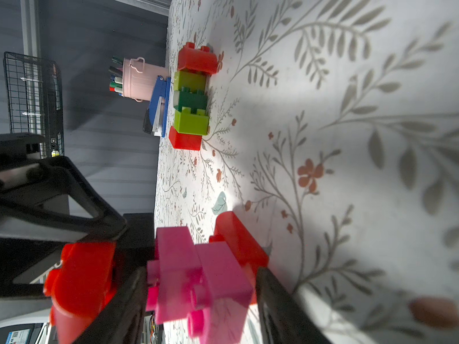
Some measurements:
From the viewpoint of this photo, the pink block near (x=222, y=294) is 83 mm away.
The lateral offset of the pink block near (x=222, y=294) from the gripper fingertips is 7 mm right.
